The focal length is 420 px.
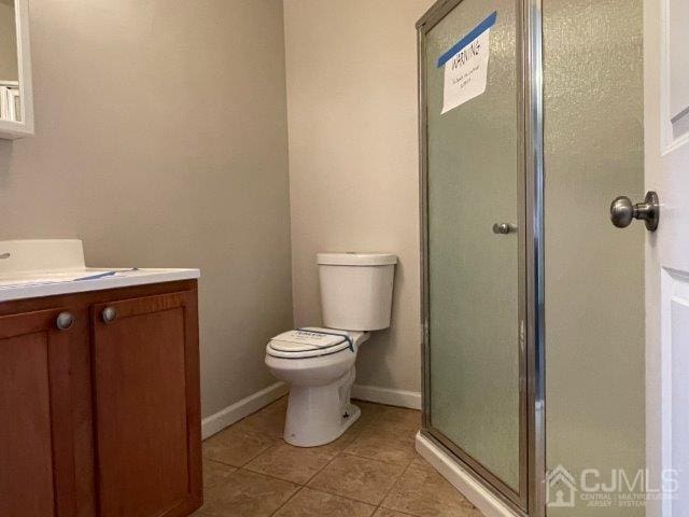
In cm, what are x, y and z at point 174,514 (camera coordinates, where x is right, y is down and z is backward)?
(-45, 67, -110)

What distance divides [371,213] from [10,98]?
154cm

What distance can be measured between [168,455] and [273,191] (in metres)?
1.52

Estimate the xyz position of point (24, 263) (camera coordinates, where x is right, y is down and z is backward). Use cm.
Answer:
(-94, 1, -122)

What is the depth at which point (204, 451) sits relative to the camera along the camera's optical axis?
1.74 meters

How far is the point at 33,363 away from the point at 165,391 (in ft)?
1.09

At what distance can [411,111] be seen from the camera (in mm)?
2115

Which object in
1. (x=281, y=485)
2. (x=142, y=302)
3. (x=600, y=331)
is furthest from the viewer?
(x=281, y=485)

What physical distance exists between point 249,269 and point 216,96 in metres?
0.84

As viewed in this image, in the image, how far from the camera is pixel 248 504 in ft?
4.60

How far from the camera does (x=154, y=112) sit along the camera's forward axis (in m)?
1.64

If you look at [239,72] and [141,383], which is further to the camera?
[239,72]

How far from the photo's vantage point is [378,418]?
208 cm

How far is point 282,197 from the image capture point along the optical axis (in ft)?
7.83

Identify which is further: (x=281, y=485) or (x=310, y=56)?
(x=310, y=56)

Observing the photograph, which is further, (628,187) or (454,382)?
(454,382)

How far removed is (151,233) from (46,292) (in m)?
0.85

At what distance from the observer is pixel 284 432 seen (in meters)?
1.86

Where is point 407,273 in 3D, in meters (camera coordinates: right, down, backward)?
(0.33, 0.08, -2.17)

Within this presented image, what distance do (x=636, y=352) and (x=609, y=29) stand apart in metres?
0.90

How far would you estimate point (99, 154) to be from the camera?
1.46m

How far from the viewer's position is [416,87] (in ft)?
6.86

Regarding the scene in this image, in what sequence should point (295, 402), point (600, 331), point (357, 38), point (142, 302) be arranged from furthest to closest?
point (357, 38) → point (295, 402) → point (600, 331) → point (142, 302)
